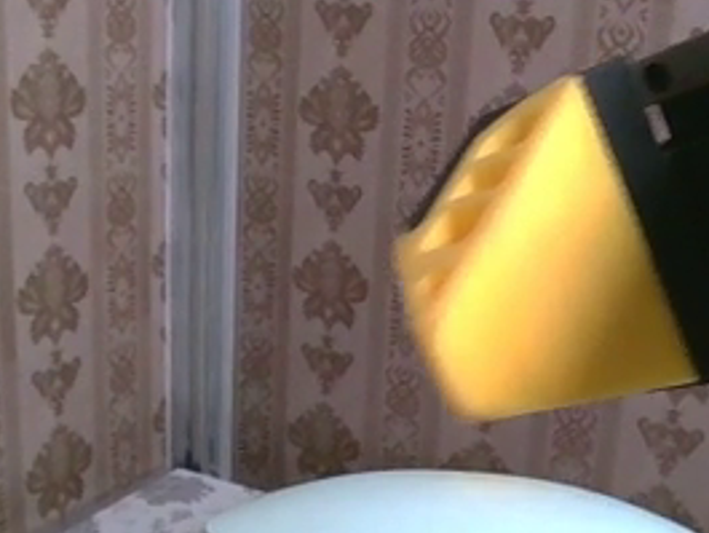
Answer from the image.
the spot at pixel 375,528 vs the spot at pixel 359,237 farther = The spot at pixel 359,237.
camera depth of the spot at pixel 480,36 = 74 centimeters.
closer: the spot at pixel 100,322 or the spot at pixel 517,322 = The spot at pixel 517,322.
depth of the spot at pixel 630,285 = 17 centimeters.
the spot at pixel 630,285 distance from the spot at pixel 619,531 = 10 centimeters.
